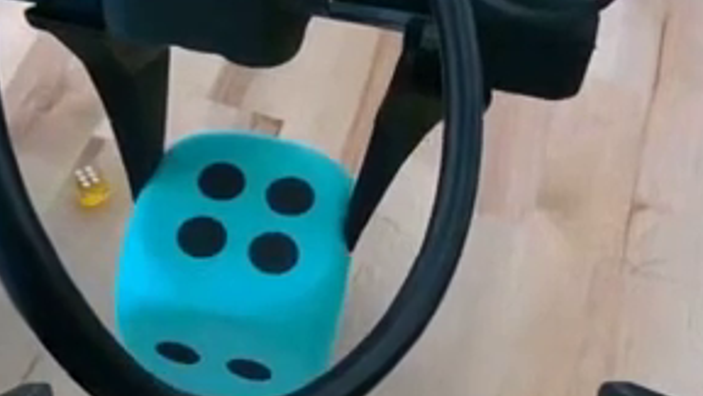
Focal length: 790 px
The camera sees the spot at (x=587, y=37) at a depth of twenty-one centimetres.
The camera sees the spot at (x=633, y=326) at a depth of thirty-seven centimetres.
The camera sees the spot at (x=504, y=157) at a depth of forty-two centimetres.
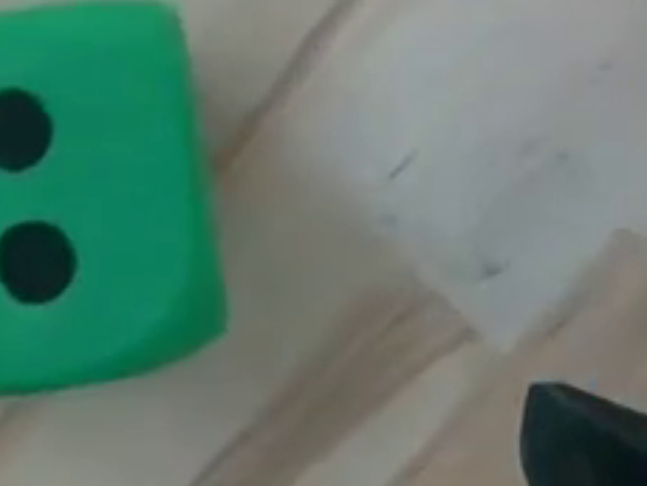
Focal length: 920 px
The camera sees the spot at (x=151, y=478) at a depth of twenty-seven centimetres.
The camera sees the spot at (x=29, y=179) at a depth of eighteen centimetres.
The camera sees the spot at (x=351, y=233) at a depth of twenty-seven centimetres.
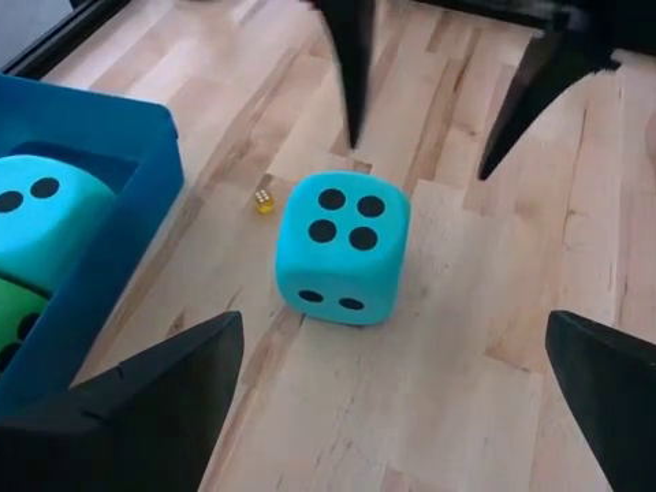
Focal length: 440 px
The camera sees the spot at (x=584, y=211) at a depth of thirty-seven centimetres.
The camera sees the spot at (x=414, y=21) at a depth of fifty-three centimetres.
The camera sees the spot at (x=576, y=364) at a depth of nine centimetres.
